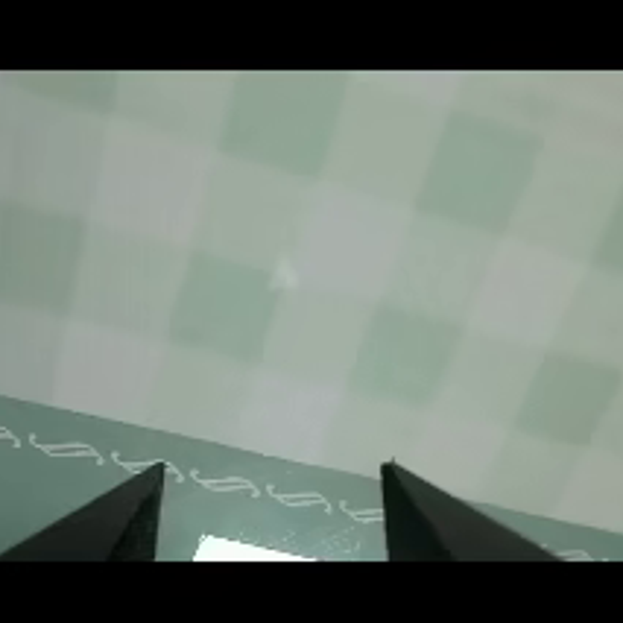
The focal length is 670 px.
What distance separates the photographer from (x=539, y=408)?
310 millimetres

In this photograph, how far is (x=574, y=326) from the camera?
0.984 feet

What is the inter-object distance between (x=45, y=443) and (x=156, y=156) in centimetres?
13.1

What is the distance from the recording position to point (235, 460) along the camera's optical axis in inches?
11.62

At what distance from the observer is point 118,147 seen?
249 millimetres

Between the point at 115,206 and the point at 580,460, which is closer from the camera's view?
the point at 115,206

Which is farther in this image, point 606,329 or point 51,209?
point 606,329

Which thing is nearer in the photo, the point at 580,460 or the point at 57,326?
the point at 57,326

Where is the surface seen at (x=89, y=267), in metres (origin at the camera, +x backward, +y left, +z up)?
(-0.259, 0.087, 0.017)

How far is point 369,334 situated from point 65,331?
0.412ft

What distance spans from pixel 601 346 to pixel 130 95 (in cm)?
22.3

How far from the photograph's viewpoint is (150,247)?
0.261 metres

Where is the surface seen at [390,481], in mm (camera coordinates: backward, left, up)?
(-185, -22, -47)

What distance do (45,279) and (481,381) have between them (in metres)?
0.189

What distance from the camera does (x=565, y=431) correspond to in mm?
316

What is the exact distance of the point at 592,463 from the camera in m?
0.323

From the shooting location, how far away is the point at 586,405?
1.027ft

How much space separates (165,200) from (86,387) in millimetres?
85

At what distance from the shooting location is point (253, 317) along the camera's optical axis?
276 millimetres

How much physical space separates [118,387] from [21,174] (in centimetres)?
9.2

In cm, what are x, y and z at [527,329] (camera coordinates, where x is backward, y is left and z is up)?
(-29.7, -9.3, -0.8)
